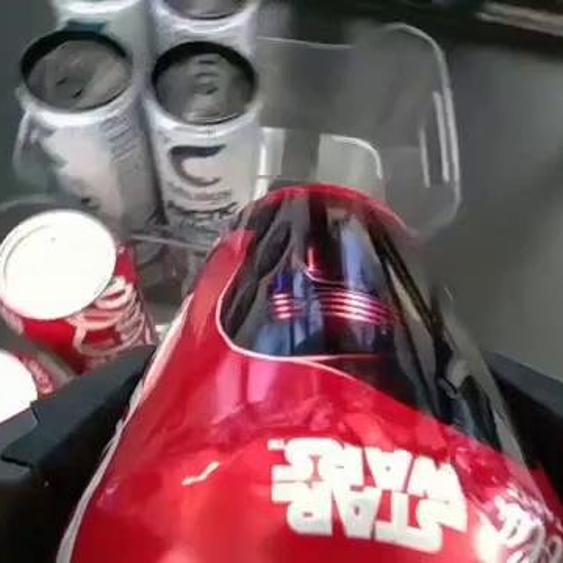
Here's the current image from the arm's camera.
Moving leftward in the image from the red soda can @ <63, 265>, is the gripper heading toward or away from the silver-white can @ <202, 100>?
Away from.
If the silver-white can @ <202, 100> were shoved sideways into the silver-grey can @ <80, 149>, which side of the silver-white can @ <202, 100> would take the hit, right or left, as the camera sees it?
Left.
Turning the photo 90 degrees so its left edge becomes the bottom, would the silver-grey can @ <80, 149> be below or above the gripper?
Below.
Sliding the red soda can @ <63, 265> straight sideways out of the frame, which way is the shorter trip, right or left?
Left.
